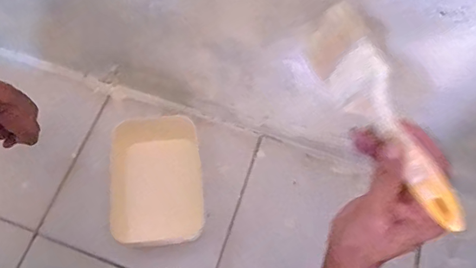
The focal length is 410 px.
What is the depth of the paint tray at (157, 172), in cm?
68.1
